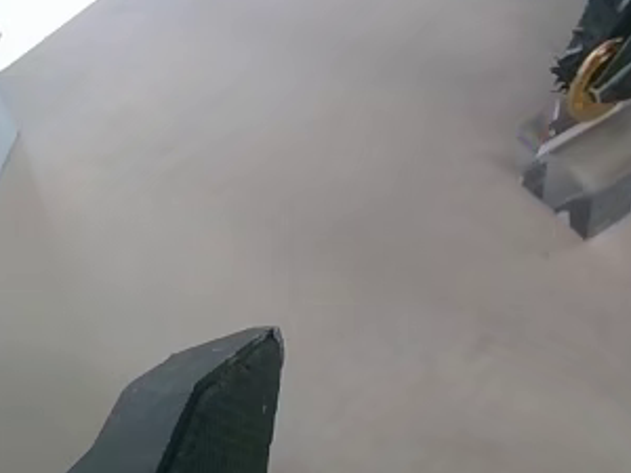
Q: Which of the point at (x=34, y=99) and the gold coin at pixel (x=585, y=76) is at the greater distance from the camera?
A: the point at (x=34, y=99)
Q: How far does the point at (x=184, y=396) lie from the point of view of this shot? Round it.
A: 8 centimetres
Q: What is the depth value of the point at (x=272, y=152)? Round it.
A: 22 centimetres
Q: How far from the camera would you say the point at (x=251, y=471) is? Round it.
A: 9 centimetres
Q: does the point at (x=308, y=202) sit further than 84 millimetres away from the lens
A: yes
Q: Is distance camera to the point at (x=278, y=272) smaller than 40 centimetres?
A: yes
